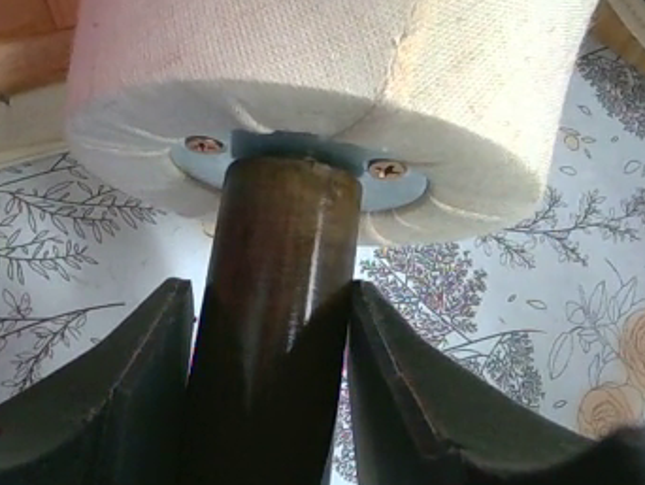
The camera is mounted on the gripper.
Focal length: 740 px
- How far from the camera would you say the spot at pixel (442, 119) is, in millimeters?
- Its depth is about 108 mm.
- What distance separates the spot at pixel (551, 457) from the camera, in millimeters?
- 69 mm.
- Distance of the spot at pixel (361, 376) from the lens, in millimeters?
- 122 mm.
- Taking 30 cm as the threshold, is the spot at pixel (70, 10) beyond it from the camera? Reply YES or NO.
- NO
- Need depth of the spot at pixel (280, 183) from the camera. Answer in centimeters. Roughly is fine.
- It's about 13 cm away.
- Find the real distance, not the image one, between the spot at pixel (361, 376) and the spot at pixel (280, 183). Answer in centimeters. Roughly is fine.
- 4 cm or so.
